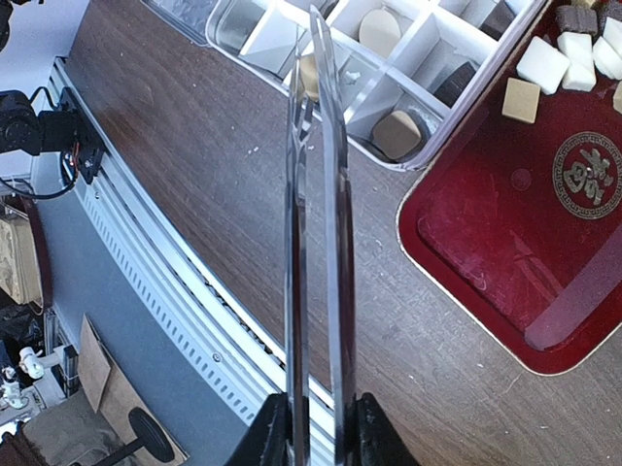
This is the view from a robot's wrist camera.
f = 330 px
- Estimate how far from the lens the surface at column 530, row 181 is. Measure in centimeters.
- 17.5 cm
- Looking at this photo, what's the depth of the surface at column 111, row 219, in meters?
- 0.382 m
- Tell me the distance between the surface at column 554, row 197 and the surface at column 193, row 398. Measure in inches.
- 17.1 in
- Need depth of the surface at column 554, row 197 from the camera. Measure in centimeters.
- 16.9 cm
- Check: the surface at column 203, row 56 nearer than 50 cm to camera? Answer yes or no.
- Yes
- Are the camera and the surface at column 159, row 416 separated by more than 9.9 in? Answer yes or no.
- Yes
